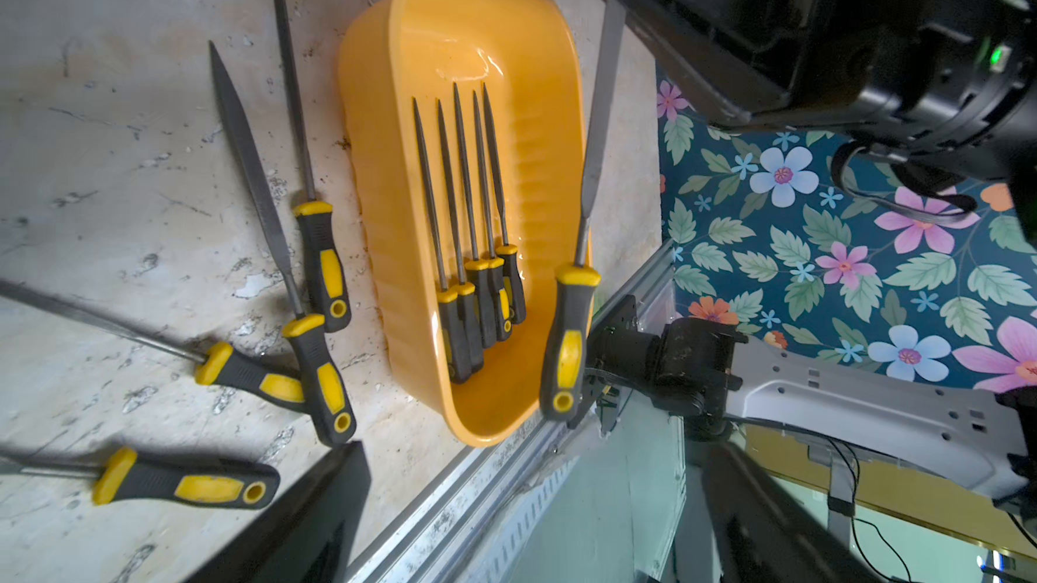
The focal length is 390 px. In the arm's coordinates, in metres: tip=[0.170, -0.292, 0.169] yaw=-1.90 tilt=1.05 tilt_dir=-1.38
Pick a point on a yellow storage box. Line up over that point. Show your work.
Yellow storage box: pixel (460, 27)
Going straight down, the gripper lands at: (257, 350)
Gap right in the picture ≈ 0.113 m
Gap up in the picture ≈ 0.179 m
Picture right, in the arm's axes = (cos(yaw), sin(yaw)) = (cos(-1.90), sin(-1.90)) = (-0.323, -0.946)
Picture up, in the arm's axes = (-sin(yaw), cos(yaw)) = (0.946, -0.323)
Move = gap right × picture right + gap up × picture up = 0.113 × (-0.323, -0.946) + 0.179 × (0.946, -0.323) = (0.133, -0.165) m
Goal = tip + move = (0.170, -0.292) + (0.133, -0.165) = (0.303, -0.457) m
Distance to move = √(0.133² + (-0.165)²) = 0.212 m
Lined up already (within 0.02 m)? 0.212 ≥ 0.02, so no
